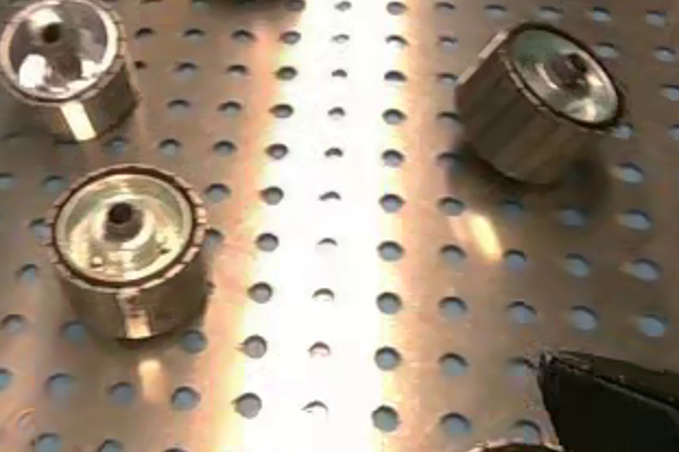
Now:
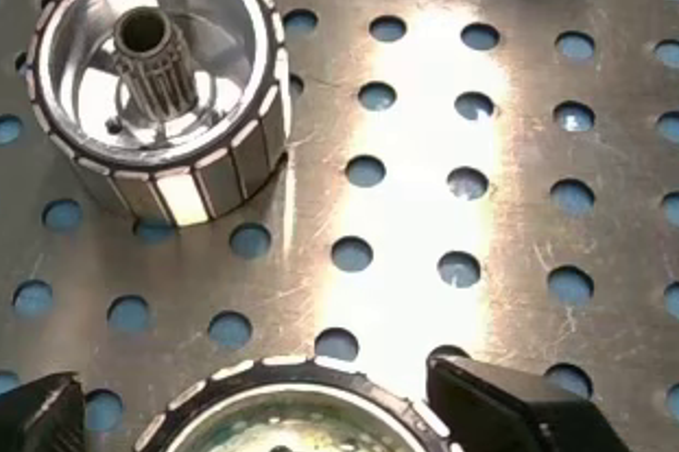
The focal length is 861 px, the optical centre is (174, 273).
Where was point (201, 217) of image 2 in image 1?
[90, 133]
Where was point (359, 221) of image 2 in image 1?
[174, 131]
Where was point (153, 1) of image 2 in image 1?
[58, 20]
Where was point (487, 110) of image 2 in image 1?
[243, 73]
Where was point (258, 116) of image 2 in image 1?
[113, 73]
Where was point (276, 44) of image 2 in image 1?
[120, 39]
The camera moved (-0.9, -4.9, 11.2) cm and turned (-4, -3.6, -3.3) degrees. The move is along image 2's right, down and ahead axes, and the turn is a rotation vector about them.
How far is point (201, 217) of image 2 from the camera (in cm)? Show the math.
Match in image 1: (90, 133)
Lens distortion: small
Corrected for the turn = (90, 133) rotated by (4, 3.6, 3.3) degrees = (154, 68)
Shift in y = 68 - 217 = -149 px
Pixels from centre = 68 - 273 = -205 px
Depth = (focal length * move down - pixels from centre * move ahead) / shift = (861 * (-4.9) - (-205) * 11.2) / (-149) = (-4218.9 - (-2296)) / (-149) = -1922.9 / (-149) = 12.9 cm
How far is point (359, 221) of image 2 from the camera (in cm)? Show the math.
Match in image 1: (174, 131)
Lens distortion: small
Corrected for the turn = (174, 131) rotated by (4, 3.6, 3.3) degrees = (239, 70)
Shift in y = 70 - 221 = -151 px
Pixels from centre = 70 - 273 = -203 px
Depth = (focal length * move down - pixels from centre * move ahead) / shift = (861 * (-4.9) - (-203) * 11.2) / (-151) = (-4218.9 - (-2273.6)) / (-151) = -1945.3 / (-151) = 12.9 cm
